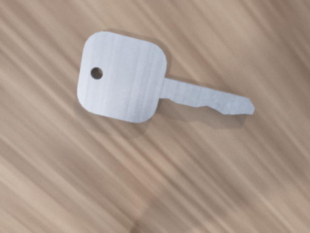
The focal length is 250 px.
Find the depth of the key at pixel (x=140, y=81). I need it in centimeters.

8.0 cm or so.

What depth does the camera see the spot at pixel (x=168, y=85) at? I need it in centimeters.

8.1 cm or so.

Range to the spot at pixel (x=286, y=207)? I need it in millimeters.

I'd estimate 97 mm.

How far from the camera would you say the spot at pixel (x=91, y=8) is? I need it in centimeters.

Estimated at 7.8 cm.

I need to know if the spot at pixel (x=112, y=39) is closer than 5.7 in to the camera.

yes

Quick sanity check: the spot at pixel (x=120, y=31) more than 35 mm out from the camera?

yes

